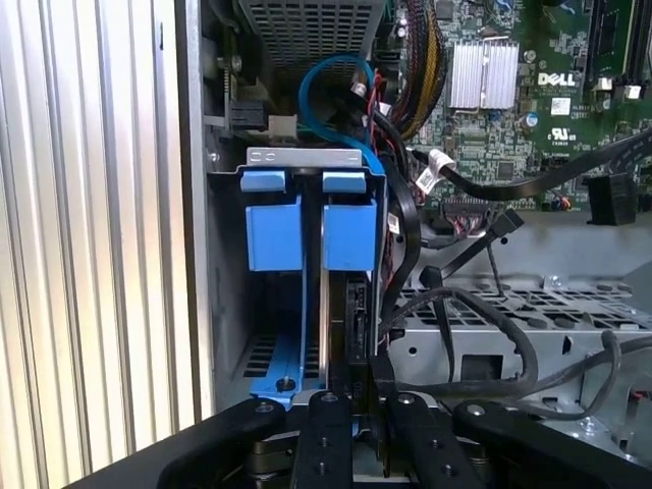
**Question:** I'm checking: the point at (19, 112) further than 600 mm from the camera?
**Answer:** No

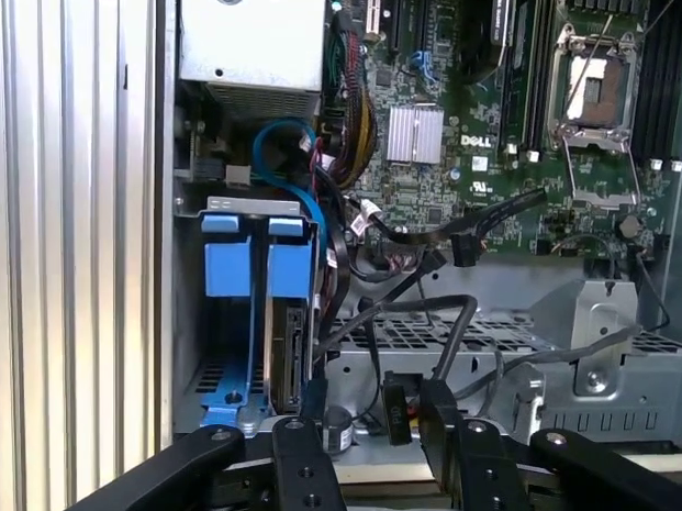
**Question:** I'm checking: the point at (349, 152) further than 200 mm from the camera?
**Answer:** Yes

